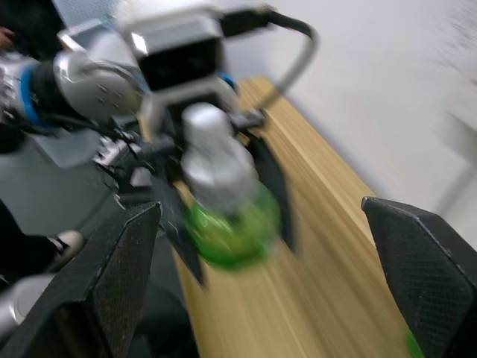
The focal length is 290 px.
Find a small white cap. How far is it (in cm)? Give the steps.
Position in the image: (218, 164)
Edges: (184, 173), (241, 144)
Apparent size = √((241 − 184)² + (173 − 144)²) = 64 px
True size ≈ 3.0 cm
Depth = focal length × true size / apparent size = 290 × 3.0 / 64 = 13.6 cm
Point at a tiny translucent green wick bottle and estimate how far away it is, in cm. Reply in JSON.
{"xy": [234, 212], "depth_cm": 14.3}
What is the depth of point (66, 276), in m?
0.061
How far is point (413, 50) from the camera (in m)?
0.283
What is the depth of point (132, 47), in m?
0.138
